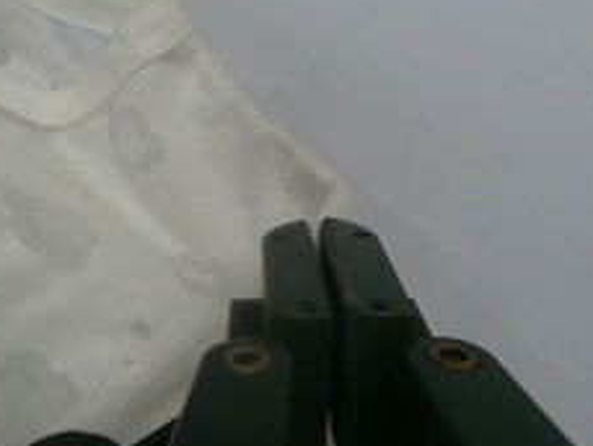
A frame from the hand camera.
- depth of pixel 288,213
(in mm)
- 144 mm
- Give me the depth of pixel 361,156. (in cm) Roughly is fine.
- 17 cm
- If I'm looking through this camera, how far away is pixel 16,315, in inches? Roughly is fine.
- 5 in
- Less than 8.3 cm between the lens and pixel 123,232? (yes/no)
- no
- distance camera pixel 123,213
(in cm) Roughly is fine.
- 14 cm
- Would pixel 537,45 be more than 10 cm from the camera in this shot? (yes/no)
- yes
